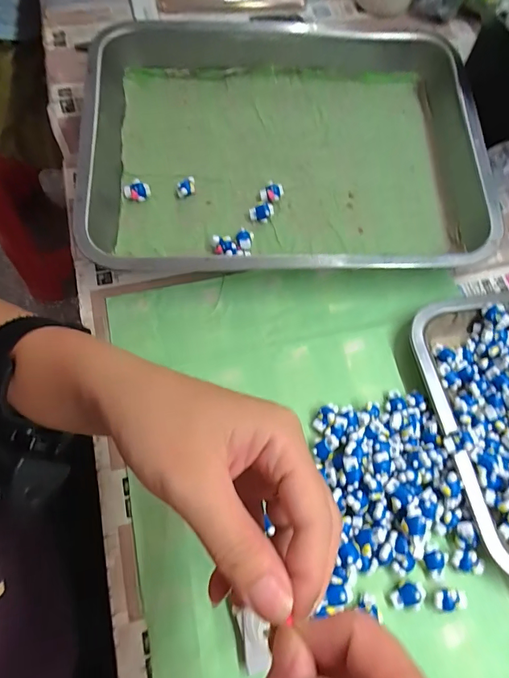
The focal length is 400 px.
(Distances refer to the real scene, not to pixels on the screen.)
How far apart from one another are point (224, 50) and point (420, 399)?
0.40 m

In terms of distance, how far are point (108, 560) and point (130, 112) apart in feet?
1.47

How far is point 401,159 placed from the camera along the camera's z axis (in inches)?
15.99

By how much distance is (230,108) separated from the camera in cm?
44.2

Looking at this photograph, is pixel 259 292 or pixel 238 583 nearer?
pixel 238 583

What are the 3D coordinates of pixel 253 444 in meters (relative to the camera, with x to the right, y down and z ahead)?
(0.000, 0.043, 0.159)

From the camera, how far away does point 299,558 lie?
143mm

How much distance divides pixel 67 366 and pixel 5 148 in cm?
97.2

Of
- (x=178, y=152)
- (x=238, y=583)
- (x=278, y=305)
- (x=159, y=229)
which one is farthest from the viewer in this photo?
(x=178, y=152)

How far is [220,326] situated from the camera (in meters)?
0.34

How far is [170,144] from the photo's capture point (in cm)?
42.3

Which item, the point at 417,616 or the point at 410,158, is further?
the point at 410,158

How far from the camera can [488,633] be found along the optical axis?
242mm

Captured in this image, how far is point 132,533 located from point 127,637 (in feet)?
0.19

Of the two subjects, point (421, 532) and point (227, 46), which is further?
point (227, 46)

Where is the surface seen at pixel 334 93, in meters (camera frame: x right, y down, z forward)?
(0.082, -0.250, 0.425)

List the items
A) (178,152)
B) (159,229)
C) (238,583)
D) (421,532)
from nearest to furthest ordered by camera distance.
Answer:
(238,583), (421,532), (159,229), (178,152)

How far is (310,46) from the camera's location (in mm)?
433

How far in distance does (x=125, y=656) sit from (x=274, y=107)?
1.572 feet

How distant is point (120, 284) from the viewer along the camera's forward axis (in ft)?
1.19

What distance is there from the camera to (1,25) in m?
0.85

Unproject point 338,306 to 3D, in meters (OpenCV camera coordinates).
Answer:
(0.073, -0.027, 0.344)

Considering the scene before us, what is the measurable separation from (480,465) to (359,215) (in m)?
0.24
